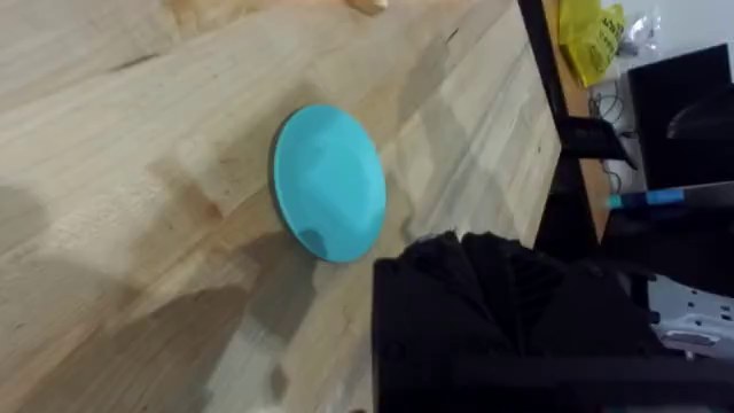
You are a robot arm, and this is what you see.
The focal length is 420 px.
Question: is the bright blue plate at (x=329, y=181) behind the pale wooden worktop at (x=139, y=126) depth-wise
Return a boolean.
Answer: True

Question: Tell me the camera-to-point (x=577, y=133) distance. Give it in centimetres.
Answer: 122.2

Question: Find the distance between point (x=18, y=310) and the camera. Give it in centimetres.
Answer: 16.1

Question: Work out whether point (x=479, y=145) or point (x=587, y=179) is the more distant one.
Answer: point (x=587, y=179)

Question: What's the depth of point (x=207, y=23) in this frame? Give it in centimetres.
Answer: 24.5

